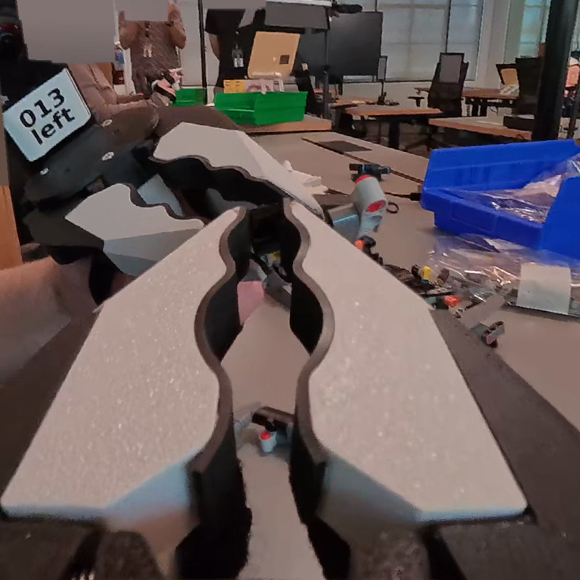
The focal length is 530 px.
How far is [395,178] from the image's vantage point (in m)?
1.08

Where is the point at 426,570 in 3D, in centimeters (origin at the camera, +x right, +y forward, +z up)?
(1.4, 6.0, -3.0)

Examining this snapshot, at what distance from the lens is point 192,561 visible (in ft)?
0.79

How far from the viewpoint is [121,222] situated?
7.44 inches

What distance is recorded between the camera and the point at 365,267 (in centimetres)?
10.7

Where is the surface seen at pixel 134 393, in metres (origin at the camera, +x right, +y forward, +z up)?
(-0.023, 0.078, -0.015)

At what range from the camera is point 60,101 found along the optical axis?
0.24 m

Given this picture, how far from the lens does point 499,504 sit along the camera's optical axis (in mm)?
67

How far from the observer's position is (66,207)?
218 millimetres

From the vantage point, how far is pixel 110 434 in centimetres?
7.2

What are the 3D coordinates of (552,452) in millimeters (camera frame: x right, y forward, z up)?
(34, 74, -21)

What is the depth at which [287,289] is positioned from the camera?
0.51 meters
